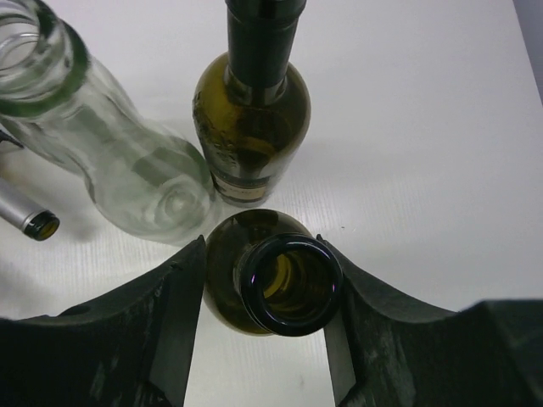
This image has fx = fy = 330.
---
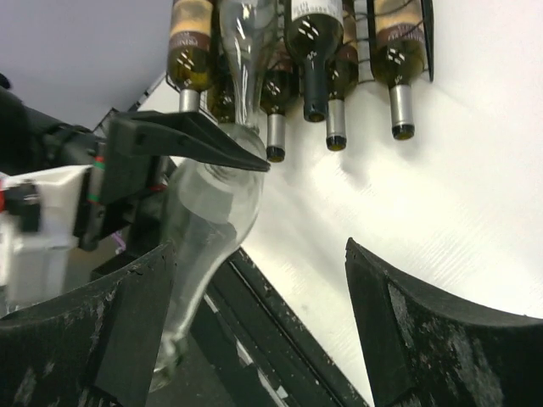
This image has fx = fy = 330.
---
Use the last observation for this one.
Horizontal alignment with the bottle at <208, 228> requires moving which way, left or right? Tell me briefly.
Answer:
Left!
